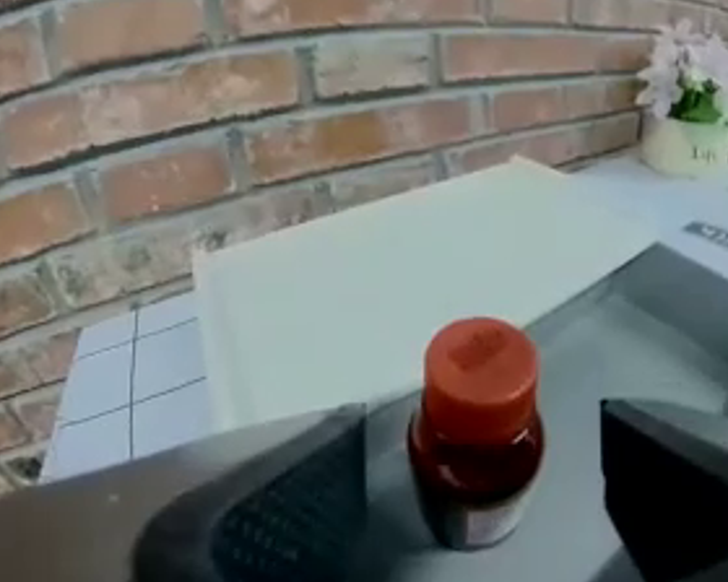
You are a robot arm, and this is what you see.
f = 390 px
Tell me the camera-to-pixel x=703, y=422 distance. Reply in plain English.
0.059 m from the camera.
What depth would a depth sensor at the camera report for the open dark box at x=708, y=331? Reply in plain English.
Estimated at 0.180 m.
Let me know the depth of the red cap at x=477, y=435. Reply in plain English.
Roughly 0.096 m.
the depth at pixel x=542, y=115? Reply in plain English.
Looks like 0.387 m.
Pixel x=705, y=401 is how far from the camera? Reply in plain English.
Estimated at 0.165 m.
